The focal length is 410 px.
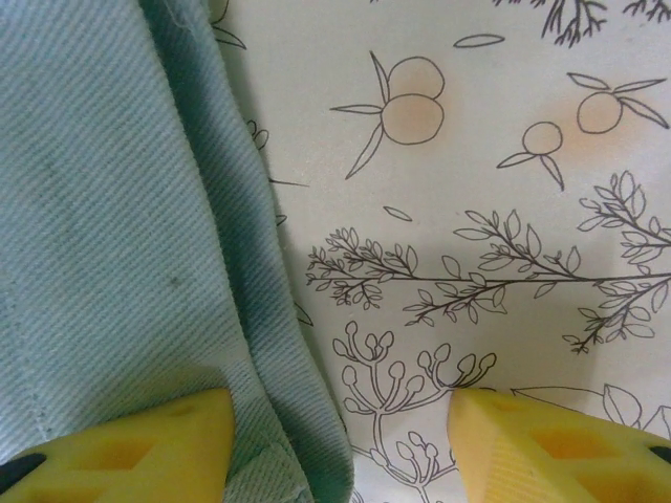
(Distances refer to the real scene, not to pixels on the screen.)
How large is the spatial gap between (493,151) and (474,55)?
0.016 meters

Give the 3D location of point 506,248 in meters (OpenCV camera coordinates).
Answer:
(0.032, 0.000, 0.077)

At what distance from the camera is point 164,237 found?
0.079 meters

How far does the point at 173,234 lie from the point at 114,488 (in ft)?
0.142

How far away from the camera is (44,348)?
79 mm

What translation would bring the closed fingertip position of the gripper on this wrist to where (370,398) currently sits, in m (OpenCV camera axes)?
(0.006, -0.001, 0.002)

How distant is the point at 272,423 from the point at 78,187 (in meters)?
0.065

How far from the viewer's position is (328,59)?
0.241 feet

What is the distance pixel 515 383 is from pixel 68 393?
9.1 centimetres

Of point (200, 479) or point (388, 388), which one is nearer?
point (200, 479)

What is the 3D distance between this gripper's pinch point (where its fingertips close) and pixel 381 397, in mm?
9

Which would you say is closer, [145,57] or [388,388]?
[145,57]

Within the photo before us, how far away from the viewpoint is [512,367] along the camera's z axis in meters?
0.085

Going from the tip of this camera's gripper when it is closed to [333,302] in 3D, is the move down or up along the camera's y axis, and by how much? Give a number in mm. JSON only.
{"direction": "up", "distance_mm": 24}

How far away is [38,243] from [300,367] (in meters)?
0.058

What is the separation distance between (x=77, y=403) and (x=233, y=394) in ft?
0.100

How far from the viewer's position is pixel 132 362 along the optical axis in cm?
8.2

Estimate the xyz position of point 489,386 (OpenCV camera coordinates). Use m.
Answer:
(0.032, 0.029, 0.087)

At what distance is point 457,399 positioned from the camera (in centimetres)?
8.9

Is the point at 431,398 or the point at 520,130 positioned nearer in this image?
the point at 520,130

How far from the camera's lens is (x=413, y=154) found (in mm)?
75

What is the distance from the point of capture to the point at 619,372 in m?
0.079

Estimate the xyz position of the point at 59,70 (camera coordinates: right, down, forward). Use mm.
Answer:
(-49, -32, 71)

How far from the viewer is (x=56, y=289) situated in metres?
0.078

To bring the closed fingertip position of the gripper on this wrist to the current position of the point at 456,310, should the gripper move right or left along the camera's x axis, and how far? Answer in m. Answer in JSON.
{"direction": "right", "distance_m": 0.023}
